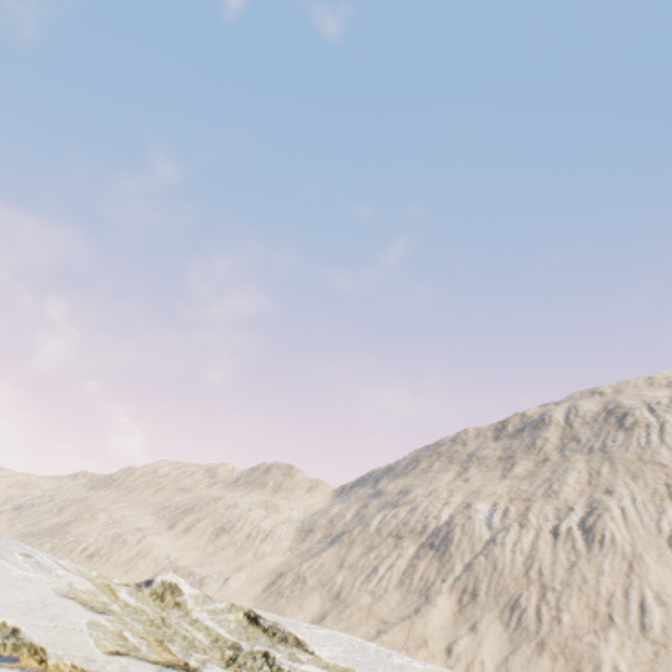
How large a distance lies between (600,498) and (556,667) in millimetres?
24410

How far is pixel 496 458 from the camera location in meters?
82.3

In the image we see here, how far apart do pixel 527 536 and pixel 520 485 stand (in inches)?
525

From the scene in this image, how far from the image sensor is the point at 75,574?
1343 centimetres

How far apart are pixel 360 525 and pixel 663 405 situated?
4005 cm

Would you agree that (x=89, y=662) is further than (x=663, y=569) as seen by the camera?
No

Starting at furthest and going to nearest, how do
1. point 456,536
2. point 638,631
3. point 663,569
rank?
point 456,536, point 663,569, point 638,631

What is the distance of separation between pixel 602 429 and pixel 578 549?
90.7 feet

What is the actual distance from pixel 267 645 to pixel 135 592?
3911 millimetres

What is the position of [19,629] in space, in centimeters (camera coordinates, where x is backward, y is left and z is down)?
(-1015, 635, 593)

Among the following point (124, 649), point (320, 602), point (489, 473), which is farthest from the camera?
point (489, 473)

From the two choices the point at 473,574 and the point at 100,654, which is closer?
the point at 100,654

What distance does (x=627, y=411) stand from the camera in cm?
7908

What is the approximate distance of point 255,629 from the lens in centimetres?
1365

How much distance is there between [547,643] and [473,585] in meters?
9.57

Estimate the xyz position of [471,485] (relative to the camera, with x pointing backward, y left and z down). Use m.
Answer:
(-74.54, -16.19, 19.46)

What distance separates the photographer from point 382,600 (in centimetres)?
5252

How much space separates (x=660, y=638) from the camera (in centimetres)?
4205

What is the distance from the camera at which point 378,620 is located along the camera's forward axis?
162 feet

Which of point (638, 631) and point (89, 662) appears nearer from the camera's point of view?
point (89, 662)

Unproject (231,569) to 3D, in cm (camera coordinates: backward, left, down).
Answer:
(-6662, 1287, 2882)

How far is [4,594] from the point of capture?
11.4 metres

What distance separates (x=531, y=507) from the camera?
2466 inches
